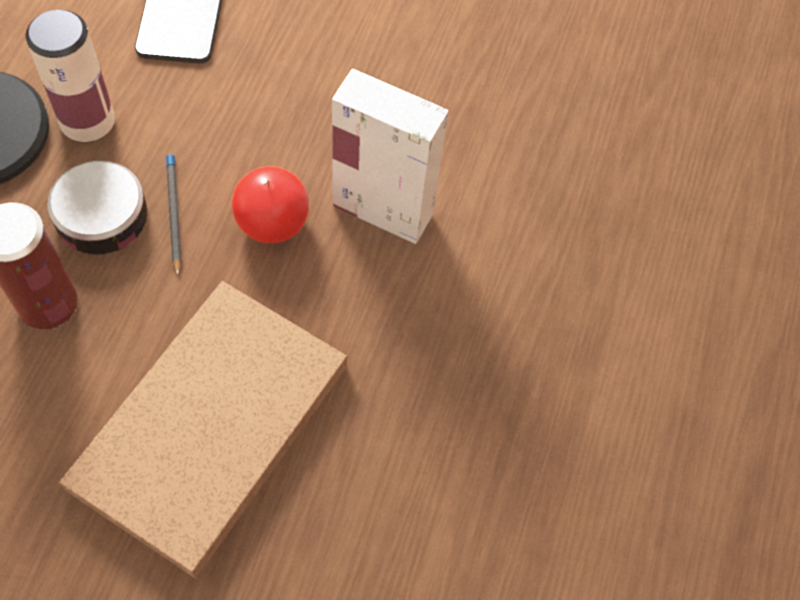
How far would I have to move to get from the box at pixel (205, 428) to the can at pixel (71, 74) in a straight line? [m] approx. 0.336 meters
What distance is the box at pixel (205, 428) from the camera at? [m] approx. 0.872 meters
Estimate how far from the lens pixel (405, 82) is. [m] approx. 1.074 meters
Range to pixel (53, 16)? [m] approx. 0.918 meters
